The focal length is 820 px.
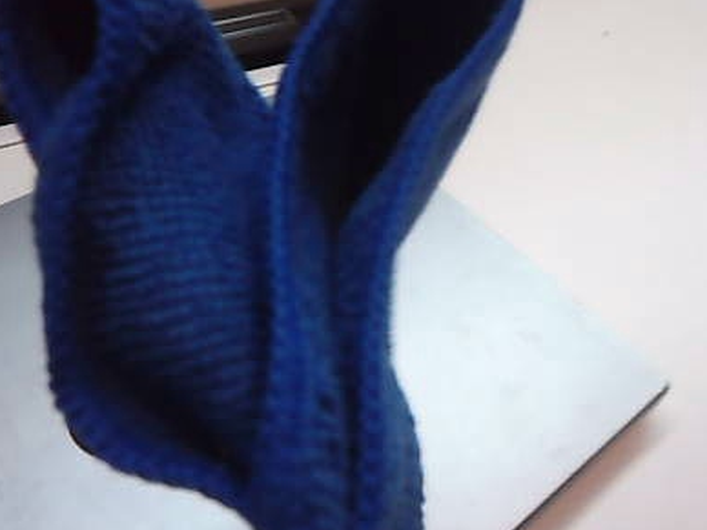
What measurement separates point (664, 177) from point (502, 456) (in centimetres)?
20.9

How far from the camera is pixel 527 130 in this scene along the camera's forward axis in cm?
44.8

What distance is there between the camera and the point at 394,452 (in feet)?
0.338

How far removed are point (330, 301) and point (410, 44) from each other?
0.035 meters

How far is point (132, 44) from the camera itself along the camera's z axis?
3.96 inches

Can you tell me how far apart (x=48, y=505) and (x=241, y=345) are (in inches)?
7.95

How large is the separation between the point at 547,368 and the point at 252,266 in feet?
0.776

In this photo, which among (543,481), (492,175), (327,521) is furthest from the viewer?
(492,175)

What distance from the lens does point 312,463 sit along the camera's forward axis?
0.315 feet

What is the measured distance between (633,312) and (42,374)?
0.242 m

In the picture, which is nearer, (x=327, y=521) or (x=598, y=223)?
(x=327, y=521)

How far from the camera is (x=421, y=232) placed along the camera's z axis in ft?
1.186

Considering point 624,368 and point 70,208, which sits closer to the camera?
point 70,208

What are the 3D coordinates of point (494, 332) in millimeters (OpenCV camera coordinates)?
(56, 27, 328)

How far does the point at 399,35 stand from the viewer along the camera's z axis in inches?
4.18

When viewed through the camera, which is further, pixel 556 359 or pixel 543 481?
pixel 556 359

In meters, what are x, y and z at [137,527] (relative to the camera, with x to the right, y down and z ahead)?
(-0.066, 0.081, 0.268)

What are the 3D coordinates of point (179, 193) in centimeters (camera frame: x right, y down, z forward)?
(-2.1, -0.9, 10.2)

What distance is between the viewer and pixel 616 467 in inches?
12.27

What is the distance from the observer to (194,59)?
4.16 inches

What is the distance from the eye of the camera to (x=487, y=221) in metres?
0.398

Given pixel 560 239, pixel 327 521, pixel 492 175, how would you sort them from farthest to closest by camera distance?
pixel 492 175 > pixel 560 239 > pixel 327 521
